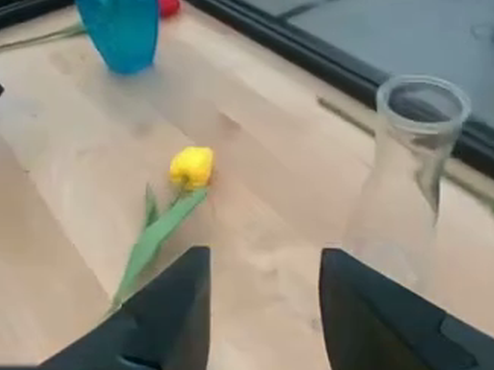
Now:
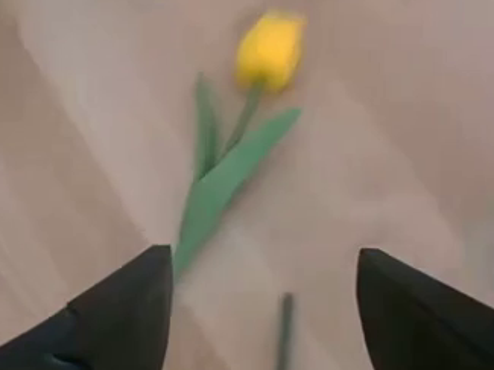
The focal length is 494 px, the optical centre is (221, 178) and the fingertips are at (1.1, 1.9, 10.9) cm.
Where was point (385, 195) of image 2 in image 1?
[275, 243]
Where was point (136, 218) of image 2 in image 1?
[94, 267]
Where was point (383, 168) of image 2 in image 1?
[273, 227]
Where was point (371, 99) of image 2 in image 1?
[263, 189]
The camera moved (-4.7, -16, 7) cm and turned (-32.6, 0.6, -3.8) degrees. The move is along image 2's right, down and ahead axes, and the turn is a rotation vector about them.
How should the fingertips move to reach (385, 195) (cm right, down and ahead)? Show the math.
Same point in image 1: (275, 243)
Lens distortion: small
Without the rotation = (275, 243) rotated by (32.6, -0.6, 3.8) degrees = (280, -49)
Shift in y = -49 - 195 = -244 px
Pixels from centre = -49 - 178 = -227 px
Depth = (focal length * move down - pixels from centre * move ahead) / shift = (494 * (-16) - (-227) * 7) / (-244) = (-7904 - (-1589)) / (-244) = -6315 / (-244) = 25.9 cm
Right of the camera = (x - centre x) * depth / focal length = (385 - 221) * 25.9 / 494 = 8.6 cm
Down from the camera = (y - centre y) * depth / focal length = (195 - 178) * 25.9 / 494 = 0.9 cm
From the fingertips = (right, down, depth) - fingertips = (8.6, 0.9, 25.9) - (1.1, 1.9, 10.9) = (7.5, -1.0, 15.0) cm
Between the fingers? no
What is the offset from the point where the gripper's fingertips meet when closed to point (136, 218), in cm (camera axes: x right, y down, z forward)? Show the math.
Same point in image 1: (94, 267)
Lens distortion: small
Without the rotation = (94, 267) rotated by (32.6, -0.6, 3.8) degrees = (83, -35)
Shift in y = -35 - 218 = -253 px
Pixels from centre = -35 - 178 = -213 px
Depth = (focal length * move down - pixels from centre * move ahead) / shift = (494 * (-16) - (-213) * 7) / (-253) = (-7904 - (-1491)) / (-253) = -6413 / (-253) = 25.3 cm
Right of the camera = (x - centre x) * depth / focal length = (136 - 221) * 25.3 / 494 = -4.4 cm
Down from the camera = (y - centre y) * depth / focal length = (218 - 178) * 25.3 / 494 = 2.0 cm
From the fingertips = (right, down, depth) - fingertips = (-4.4, 2.0, 25.3) - (1.1, 1.9, 10.9) = (-5.5, 0.1, 14.4) cm
Between the fingers? no
